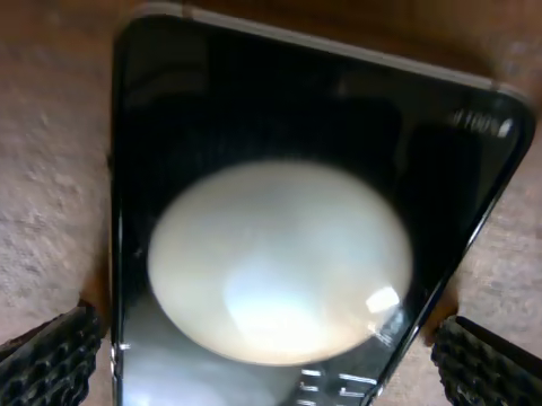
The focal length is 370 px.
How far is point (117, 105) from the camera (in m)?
0.067
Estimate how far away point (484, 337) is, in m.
0.080
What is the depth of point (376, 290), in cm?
8.3
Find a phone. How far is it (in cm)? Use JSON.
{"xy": [241, 90], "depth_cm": 6.4}
